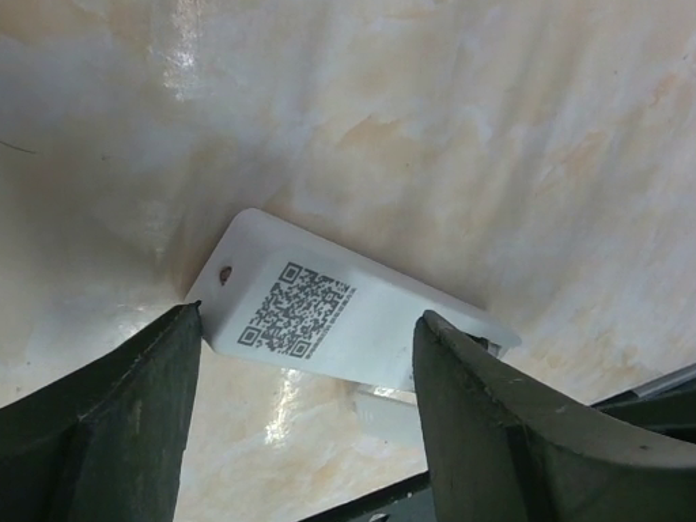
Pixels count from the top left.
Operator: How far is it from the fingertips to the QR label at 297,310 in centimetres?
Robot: Around 0.8 cm.
